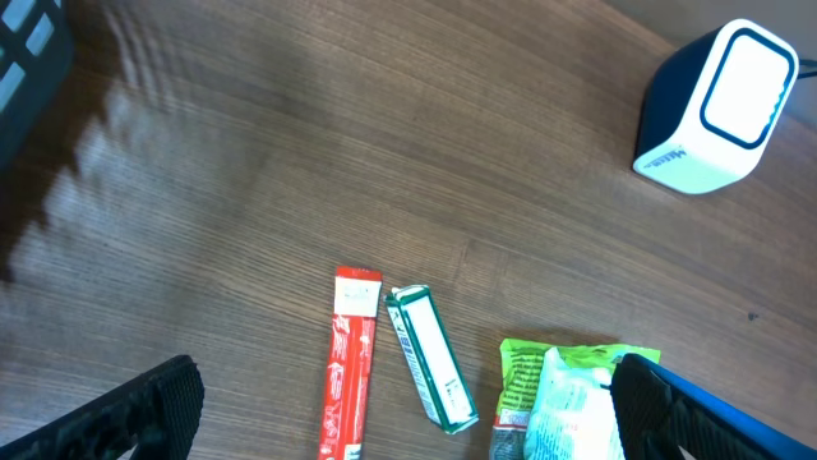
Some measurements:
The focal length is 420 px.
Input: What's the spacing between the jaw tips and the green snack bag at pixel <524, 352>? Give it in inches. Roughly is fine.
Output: Roughly 9 in
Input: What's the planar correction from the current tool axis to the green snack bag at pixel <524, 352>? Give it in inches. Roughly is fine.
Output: Right 3 in, down 6 in
